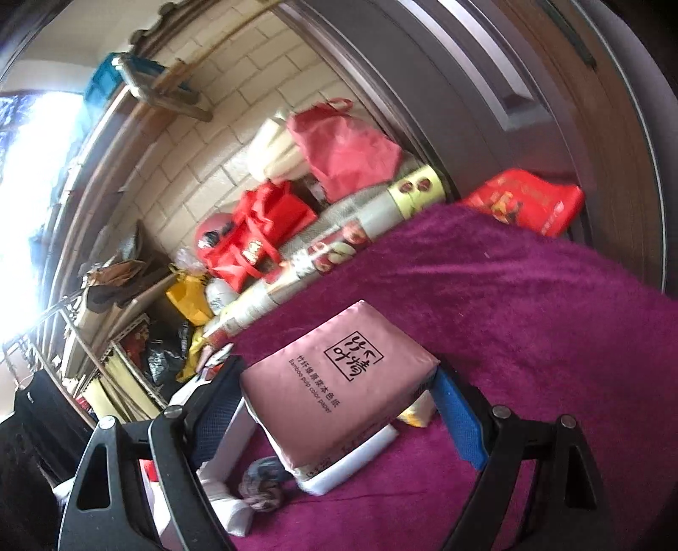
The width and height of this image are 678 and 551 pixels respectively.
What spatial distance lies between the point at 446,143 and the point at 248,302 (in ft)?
2.488

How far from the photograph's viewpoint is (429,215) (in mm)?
566

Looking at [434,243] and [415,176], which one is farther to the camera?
[415,176]

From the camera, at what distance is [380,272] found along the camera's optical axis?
19.32 inches

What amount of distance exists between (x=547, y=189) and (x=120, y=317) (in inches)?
58.41

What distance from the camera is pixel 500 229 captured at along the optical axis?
318 mm

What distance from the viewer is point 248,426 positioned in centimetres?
30.0

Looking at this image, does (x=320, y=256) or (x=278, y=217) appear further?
(x=278, y=217)

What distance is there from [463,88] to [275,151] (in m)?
0.626

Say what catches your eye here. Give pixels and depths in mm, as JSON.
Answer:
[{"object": "pink tissue pack", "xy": [339, 381], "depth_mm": 97}]

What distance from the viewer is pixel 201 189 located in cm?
107.5

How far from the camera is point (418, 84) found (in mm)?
562

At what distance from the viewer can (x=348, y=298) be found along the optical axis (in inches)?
19.12

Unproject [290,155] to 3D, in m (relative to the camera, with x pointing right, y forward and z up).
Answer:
(-0.153, 0.781, 0.436)

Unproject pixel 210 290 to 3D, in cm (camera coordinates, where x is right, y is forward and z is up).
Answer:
(-53.5, 102.1, -1.3)

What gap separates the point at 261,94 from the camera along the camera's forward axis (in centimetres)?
90.3

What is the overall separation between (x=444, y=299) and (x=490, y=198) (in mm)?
499
